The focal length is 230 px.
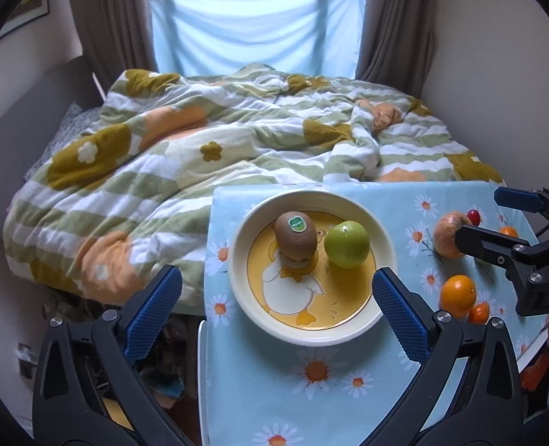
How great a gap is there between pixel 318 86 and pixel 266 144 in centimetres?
52.5

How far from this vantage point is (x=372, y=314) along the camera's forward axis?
216 mm

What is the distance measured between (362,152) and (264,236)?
1.402 ft

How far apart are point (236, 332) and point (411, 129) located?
98.0 centimetres

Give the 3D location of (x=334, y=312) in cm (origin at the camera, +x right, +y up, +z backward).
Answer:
(6.8, -10.4, -24.1)

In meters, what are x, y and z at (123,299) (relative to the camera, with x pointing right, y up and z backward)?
(-0.381, -0.203, -0.458)

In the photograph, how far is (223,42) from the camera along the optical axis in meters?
1.023

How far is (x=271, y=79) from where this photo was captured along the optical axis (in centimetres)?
93.1

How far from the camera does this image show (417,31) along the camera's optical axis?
780 mm

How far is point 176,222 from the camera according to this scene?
19.23 inches

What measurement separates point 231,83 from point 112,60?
842 millimetres

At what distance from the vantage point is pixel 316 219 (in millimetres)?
311

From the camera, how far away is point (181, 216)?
19.54 inches

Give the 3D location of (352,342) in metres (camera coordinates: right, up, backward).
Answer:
(0.089, -0.140, -0.226)

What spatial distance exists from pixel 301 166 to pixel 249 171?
14.9cm

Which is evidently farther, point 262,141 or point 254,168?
point 262,141

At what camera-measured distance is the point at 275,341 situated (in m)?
0.229

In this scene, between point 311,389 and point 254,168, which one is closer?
point 311,389

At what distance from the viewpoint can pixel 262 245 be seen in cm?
28.8

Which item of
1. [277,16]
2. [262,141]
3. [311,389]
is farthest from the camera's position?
[277,16]

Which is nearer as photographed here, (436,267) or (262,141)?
(436,267)

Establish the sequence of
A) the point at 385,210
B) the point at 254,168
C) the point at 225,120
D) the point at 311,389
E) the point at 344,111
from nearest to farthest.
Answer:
the point at 311,389
the point at 385,210
the point at 254,168
the point at 225,120
the point at 344,111

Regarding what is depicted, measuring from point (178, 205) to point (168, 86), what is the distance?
0.520m
